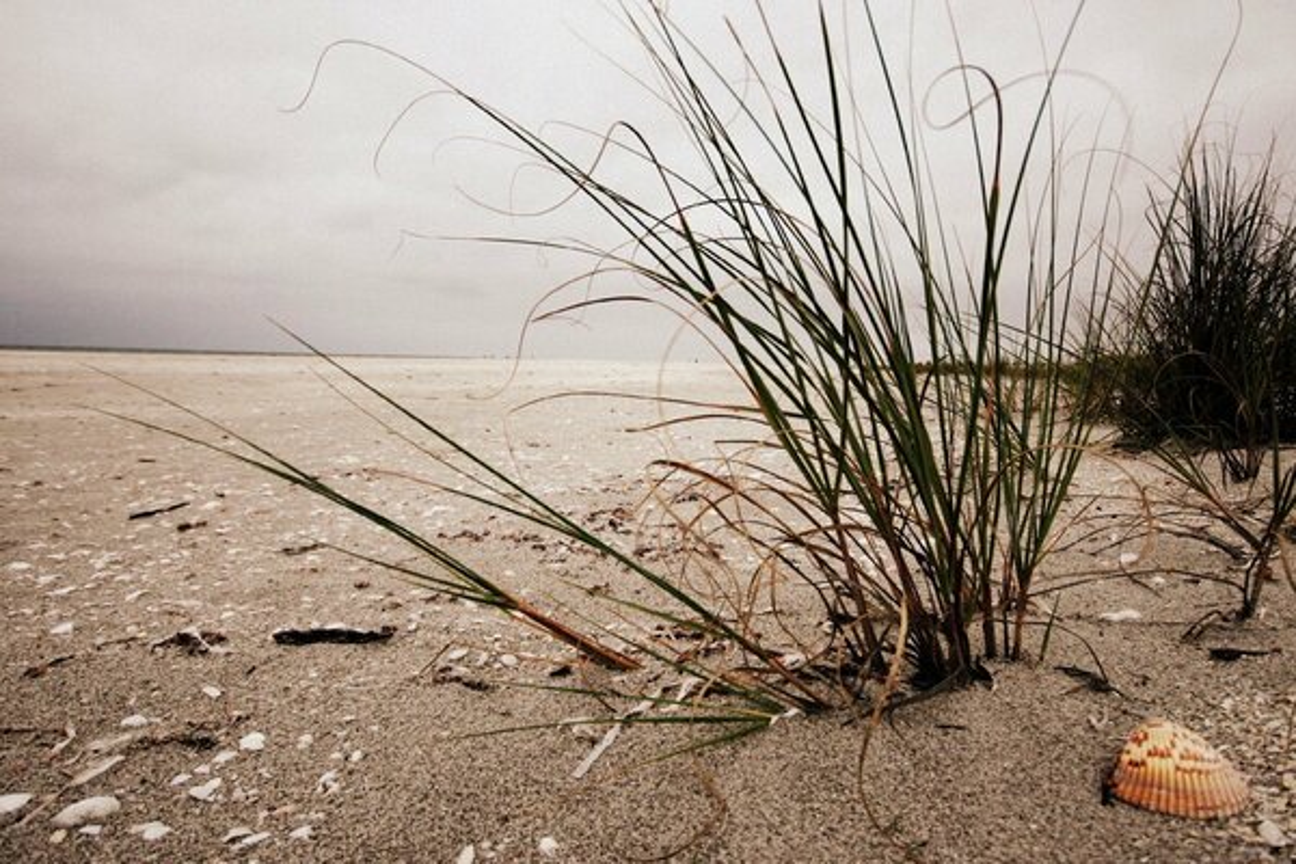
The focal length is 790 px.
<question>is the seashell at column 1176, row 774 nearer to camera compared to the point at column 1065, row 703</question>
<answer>Yes</answer>
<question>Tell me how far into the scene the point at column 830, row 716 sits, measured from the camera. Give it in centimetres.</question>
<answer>Somewhere near 52.0 cm.</answer>
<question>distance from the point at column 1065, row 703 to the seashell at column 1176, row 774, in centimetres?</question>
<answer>I'd say 10.5 cm.</answer>
